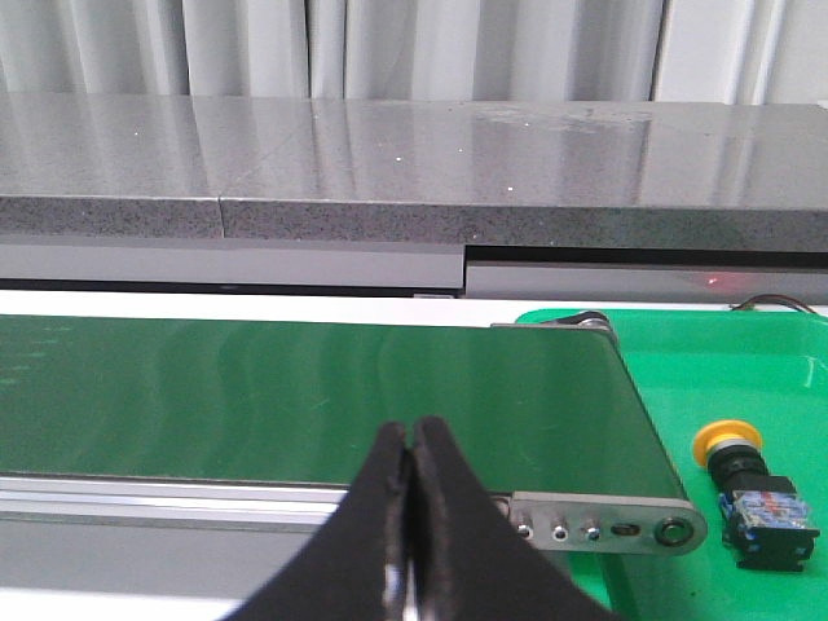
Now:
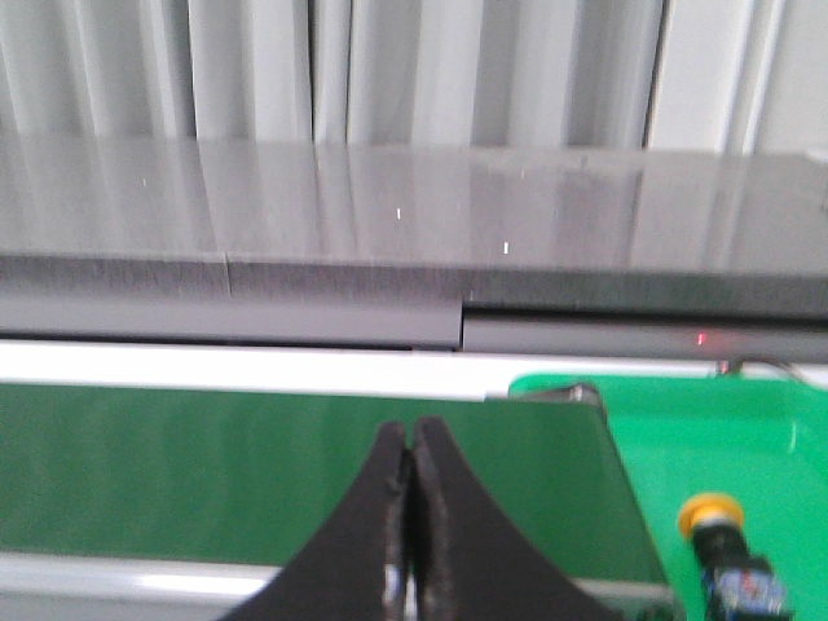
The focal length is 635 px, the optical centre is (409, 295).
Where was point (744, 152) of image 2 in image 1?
[754, 103]
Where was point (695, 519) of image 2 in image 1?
[710, 445]
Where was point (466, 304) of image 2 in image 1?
[469, 246]
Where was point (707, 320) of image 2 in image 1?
[718, 262]
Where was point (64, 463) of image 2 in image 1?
[49, 388]
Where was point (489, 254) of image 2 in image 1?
[493, 194]
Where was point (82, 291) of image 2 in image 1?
[71, 235]
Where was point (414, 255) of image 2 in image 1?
[415, 195]
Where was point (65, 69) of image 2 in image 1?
[54, 24]
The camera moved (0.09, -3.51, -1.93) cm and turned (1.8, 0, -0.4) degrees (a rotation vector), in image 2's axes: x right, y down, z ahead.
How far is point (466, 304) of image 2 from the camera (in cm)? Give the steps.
Match in image 1: (469, 246)
Lens distortion: small
With the camera's turn undone = (469, 246) rotated by (-1.8, 0, 0.4) degrees = (469, 266)
Shift in y = 266 - 304 = -38 px
Pixels from centre = 266 - 295 = -29 px
Depth = (focal length * move down - pixels from centre * move ahead) / shift = (635 * (-3.51) - (-29) * (-1.93)) / (-38) = (-2228.85 - 55.97) / (-38) = -2284.82 / (-38) = 60.1 cm
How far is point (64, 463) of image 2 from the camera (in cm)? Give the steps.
Match in image 1: (49, 388)
Lens distortion: small
With the camera's turn undone = (49, 388) rotated by (-1.8, 0, 0.4) degrees = (46, 406)
Shift in y = 406 - 463 = -57 px
Pixels from centre = 406 - 295 = 111 px
Depth = (focal length * move down - pixels from centre * move ahead) / shift = (635 * (-3.51) - 111 * (-1.93)) / (-57) = (-2228.85 - (-214.23)) / (-57) = -2014.62 / (-57) = 35.3 cm
